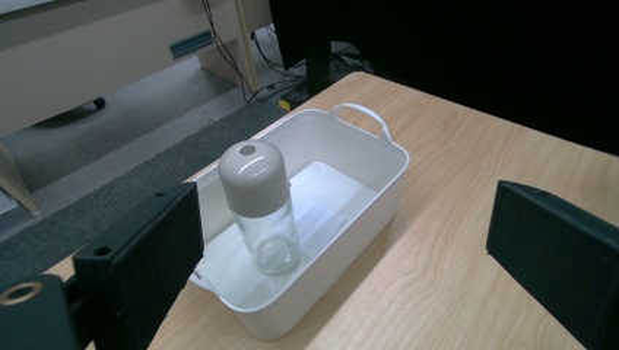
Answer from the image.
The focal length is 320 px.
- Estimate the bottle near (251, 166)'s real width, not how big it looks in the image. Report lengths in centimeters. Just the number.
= 5.4
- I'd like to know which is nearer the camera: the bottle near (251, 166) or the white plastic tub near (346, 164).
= bottle
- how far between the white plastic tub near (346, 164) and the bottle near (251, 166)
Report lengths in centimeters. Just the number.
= 21.8
